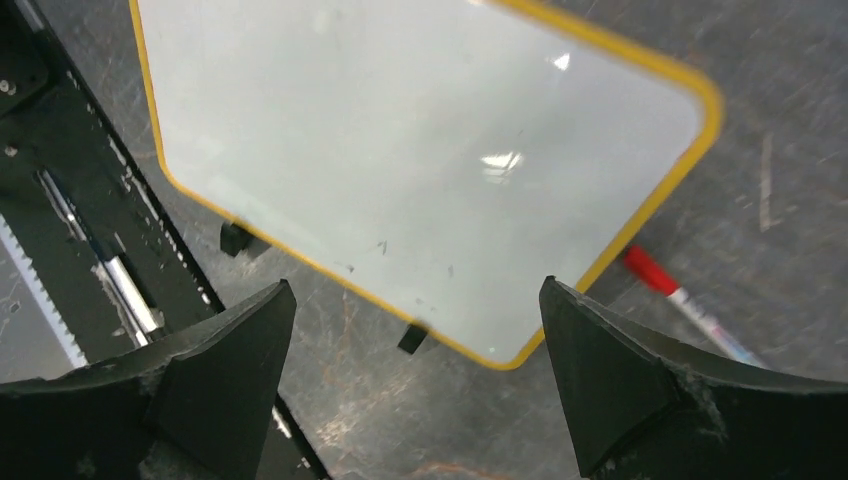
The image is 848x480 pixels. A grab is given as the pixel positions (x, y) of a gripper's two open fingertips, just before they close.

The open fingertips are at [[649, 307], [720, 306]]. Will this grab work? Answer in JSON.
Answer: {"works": false, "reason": "slips"}

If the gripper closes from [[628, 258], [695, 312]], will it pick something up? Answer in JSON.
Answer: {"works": false, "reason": "slips"}

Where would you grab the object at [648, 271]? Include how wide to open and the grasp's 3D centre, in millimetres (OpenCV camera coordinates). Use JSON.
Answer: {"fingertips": [[642, 300], [678, 268]], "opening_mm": 34, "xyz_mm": [172, 31, 310]}

